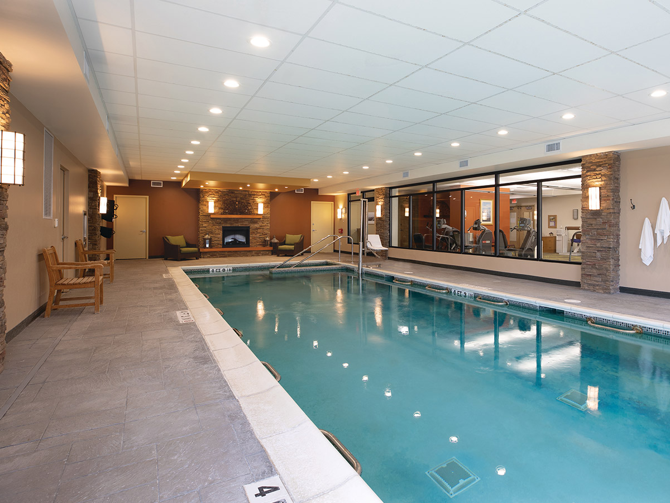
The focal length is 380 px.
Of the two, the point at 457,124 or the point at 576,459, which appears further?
the point at 457,124

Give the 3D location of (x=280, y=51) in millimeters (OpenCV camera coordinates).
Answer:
(-472, -1746, 3348)

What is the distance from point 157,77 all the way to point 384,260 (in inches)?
364

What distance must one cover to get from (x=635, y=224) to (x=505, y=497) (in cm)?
653

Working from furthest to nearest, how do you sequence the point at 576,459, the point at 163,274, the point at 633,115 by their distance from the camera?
the point at 163,274, the point at 633,115, the point at 576,459

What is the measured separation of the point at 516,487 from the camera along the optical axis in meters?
1.99

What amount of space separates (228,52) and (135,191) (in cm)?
1054

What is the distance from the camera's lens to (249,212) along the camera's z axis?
14.0m

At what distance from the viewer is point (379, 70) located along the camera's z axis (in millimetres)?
3737

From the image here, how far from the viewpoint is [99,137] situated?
18.3 ft

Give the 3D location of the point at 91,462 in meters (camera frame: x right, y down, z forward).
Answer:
(-1.15, 0.99, 1.83)

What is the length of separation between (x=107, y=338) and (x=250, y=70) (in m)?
3.00

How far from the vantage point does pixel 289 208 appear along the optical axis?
14.8 m

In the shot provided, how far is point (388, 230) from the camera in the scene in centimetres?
1264

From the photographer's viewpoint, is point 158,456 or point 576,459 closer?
point 158,456

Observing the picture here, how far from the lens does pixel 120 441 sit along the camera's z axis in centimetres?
200

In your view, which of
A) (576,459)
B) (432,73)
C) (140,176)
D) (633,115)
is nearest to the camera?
(576,459)

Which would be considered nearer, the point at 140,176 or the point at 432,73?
the point at 432,73

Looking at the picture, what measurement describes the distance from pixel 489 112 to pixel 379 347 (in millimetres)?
3333

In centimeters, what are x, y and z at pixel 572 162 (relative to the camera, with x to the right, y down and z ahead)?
(450, -168, 717)

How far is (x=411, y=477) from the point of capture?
2118mm

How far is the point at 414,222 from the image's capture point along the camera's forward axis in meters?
12.0

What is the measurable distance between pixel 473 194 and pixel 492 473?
9.05 metres
